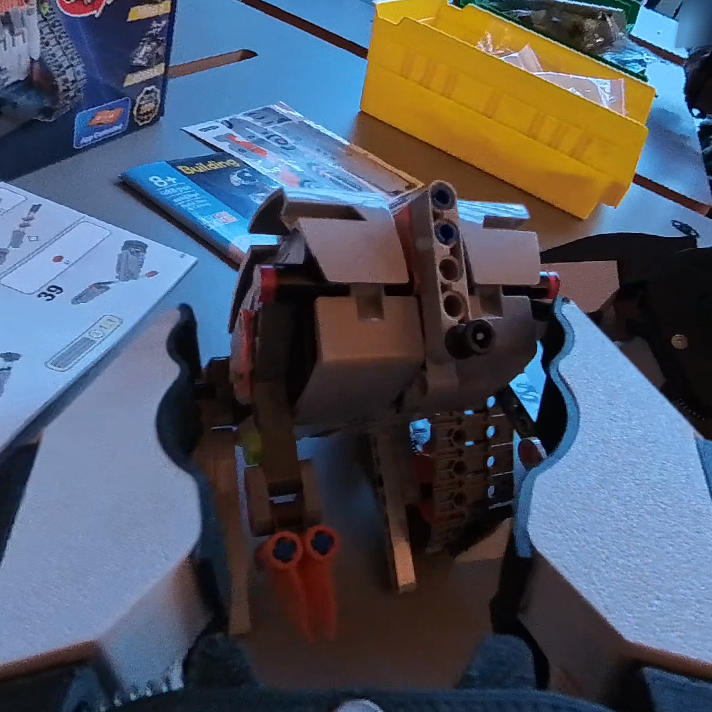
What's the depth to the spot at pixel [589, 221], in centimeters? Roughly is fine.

~56 cm

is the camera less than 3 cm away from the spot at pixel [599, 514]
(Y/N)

N

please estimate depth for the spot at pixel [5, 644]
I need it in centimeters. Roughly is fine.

~6 cm

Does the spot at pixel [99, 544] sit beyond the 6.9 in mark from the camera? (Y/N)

N

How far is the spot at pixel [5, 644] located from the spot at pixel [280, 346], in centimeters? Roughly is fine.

~7 cm

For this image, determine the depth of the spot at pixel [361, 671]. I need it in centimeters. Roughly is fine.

~20 cm

